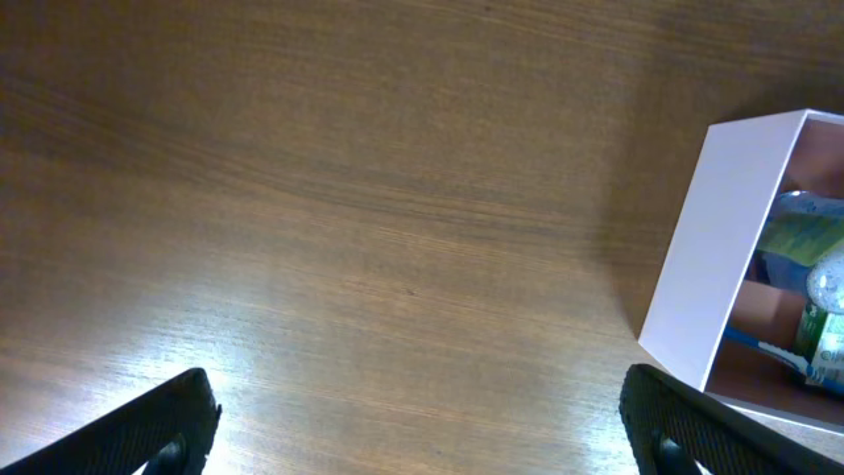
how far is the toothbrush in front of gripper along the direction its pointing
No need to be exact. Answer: about 19 cm
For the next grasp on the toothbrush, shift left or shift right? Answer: right
